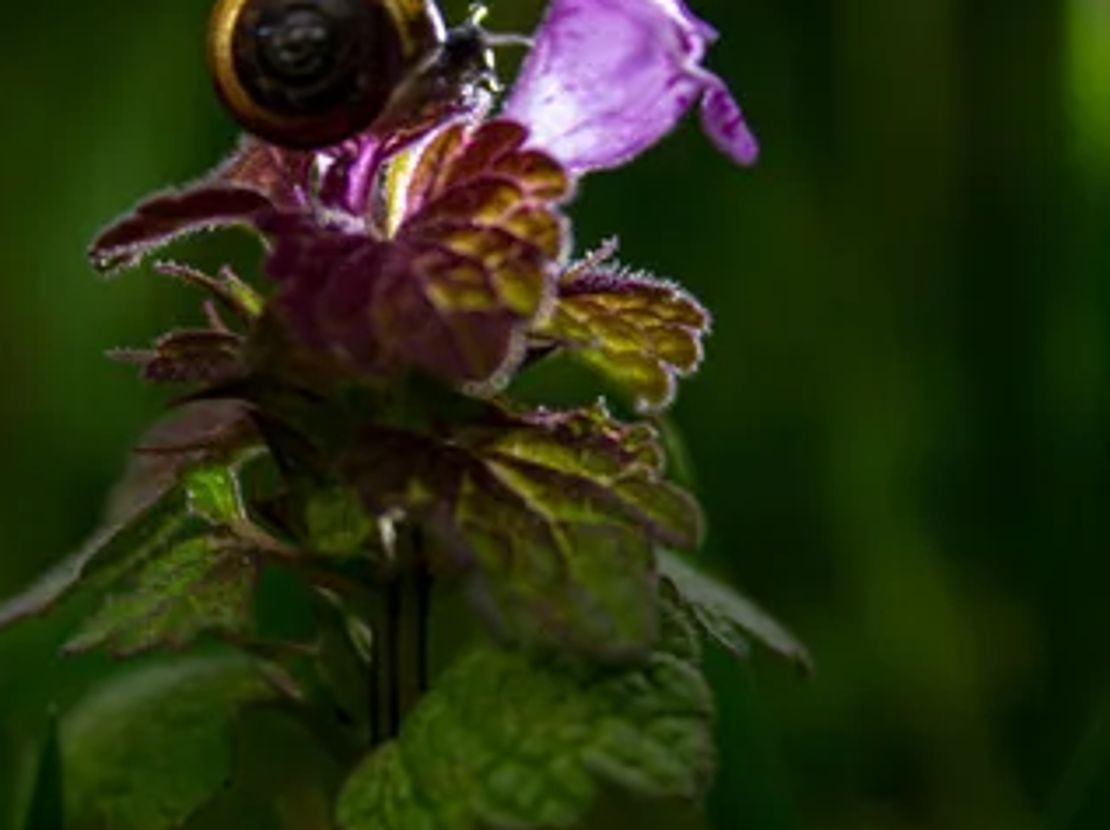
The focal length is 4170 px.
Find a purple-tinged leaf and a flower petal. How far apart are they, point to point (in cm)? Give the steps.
Purple-tinged leaf: at (540, 520), depth ≈ 13.6 cm
Flower petal: at (635, 22), depth ≈ 13.8 cm
Offset across the image ≈ 1.7 cm
Depth offset = 13.8 − 13.6 = 0.2 cm
Straight-line distance = √(offset across the image² + depth offset²) = √(1.7² + 0.2²) = 1.7 cm
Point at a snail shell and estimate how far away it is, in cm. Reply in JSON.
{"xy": [320, 40], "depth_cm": 13.3}
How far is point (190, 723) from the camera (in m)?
0.151
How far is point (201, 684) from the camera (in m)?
0.152
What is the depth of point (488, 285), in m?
0.135
